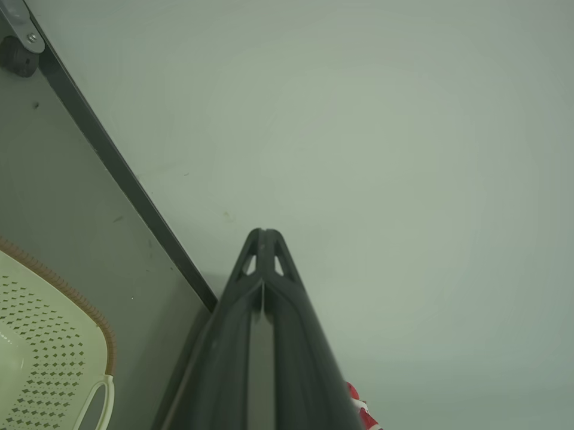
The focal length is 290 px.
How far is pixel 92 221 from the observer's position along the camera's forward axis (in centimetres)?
52.3

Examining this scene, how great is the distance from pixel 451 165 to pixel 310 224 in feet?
0.946

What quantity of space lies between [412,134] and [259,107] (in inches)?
10.72

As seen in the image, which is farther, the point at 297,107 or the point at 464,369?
the point at 464,369

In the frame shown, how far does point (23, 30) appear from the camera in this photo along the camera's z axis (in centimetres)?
40.8

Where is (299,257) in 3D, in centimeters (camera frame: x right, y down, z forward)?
(3.4, 10.3, 68.2)

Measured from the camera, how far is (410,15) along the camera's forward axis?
422mm

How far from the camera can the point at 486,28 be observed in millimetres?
420

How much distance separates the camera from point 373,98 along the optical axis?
0.488m

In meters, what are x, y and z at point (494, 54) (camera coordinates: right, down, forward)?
(0.310, -0.241, 0.437)

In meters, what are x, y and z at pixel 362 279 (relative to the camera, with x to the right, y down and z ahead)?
(0.188, 0.162, 0.708)

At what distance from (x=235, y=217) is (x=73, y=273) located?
0.331 meters

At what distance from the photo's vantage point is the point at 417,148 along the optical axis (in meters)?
0.528

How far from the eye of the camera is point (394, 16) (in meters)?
0.425

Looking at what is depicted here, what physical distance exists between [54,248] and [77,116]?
0.870 feet

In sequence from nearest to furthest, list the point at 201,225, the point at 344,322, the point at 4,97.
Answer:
1. the point at 4,97
2. the point at 201,225
3. the point at 344,322

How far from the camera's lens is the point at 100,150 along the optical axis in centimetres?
55.8

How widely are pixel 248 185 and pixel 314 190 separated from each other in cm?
13.6

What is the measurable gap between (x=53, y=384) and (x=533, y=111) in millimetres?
839

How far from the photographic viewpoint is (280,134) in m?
0.528

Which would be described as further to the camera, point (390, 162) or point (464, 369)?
point (464, 369)

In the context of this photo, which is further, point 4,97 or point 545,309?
point 545,309

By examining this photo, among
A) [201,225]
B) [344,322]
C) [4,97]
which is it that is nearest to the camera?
[4,97]
